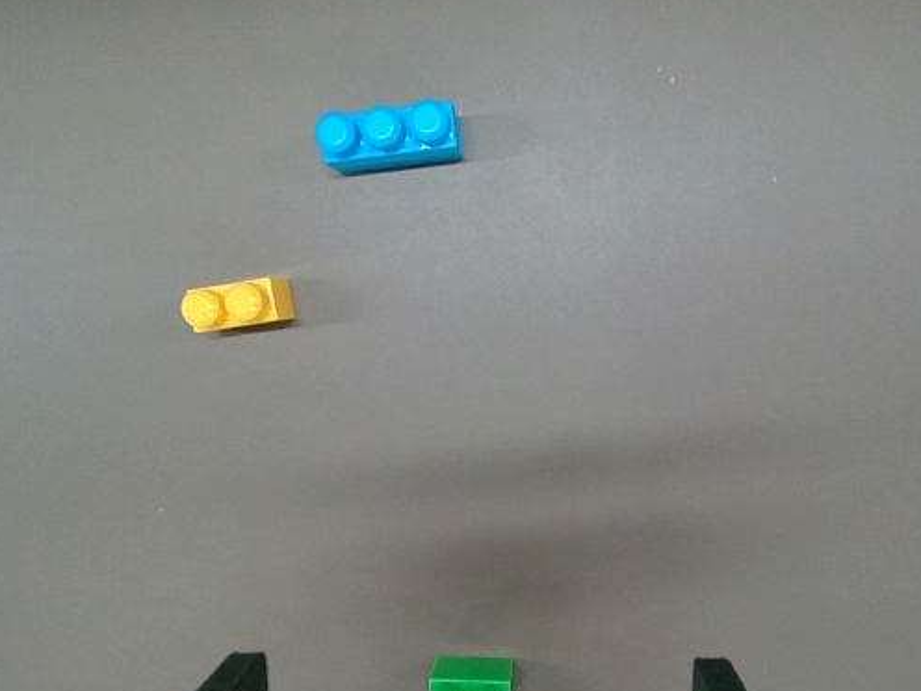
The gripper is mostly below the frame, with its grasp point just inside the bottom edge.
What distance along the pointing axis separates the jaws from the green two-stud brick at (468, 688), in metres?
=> 0.361 m ahead.
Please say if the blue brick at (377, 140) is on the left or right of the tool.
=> I'm going with left.
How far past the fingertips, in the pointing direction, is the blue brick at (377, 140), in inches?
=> 13.1 in from the fingertips.
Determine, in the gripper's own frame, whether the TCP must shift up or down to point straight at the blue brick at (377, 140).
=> In the gripper frame, pointing straight at the blue brick at (377, 140) requires the gripper to move up.
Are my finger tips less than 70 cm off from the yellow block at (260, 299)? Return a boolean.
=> True
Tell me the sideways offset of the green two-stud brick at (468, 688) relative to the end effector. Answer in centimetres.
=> Just about 3.6 cm left.
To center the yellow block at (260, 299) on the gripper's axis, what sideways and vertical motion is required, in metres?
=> It's 0.177 m left and 0.102 m up in the gripper's frame.
